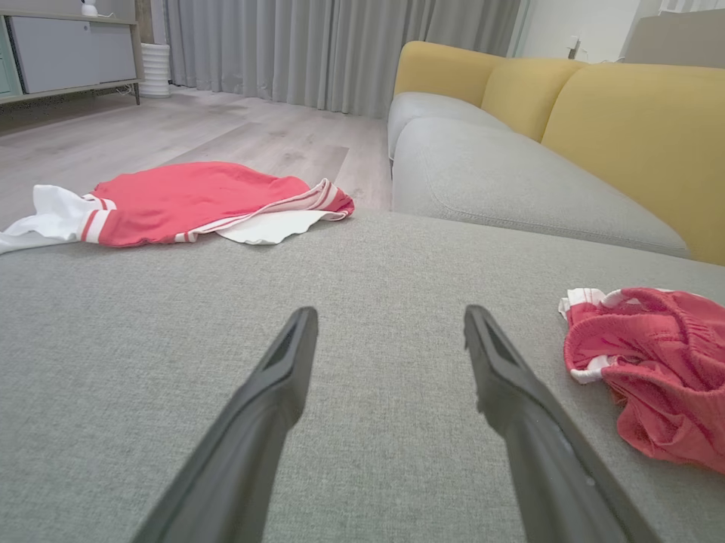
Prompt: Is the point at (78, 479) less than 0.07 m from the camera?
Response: no

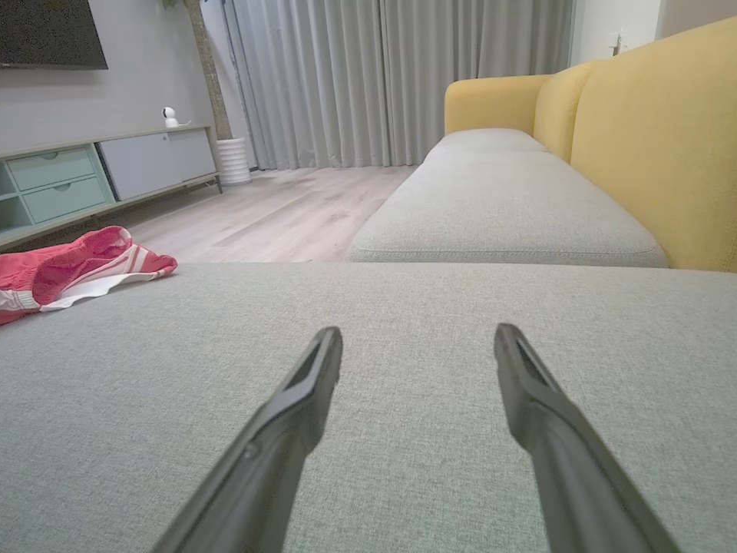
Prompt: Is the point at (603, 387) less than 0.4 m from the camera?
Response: yes

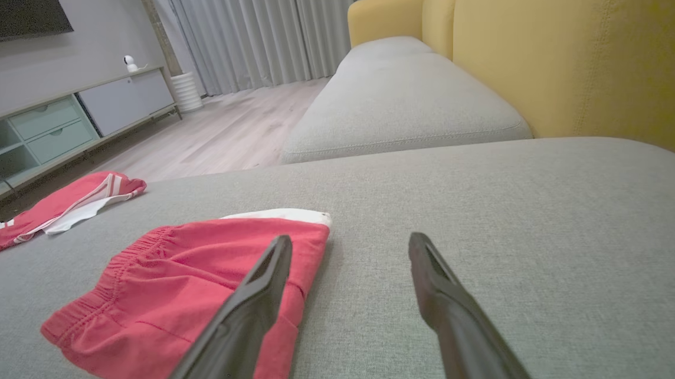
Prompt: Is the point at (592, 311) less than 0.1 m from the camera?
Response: no

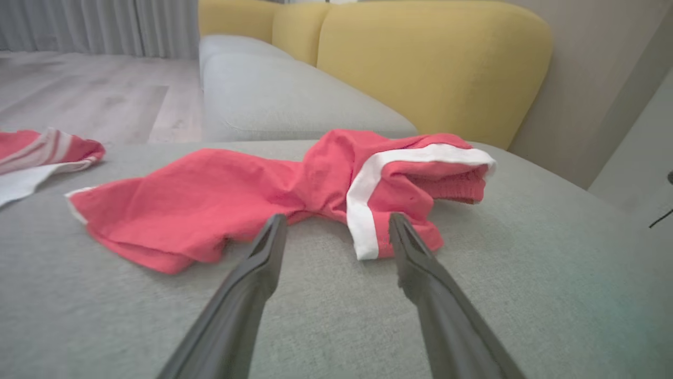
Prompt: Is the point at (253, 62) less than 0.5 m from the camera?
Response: no

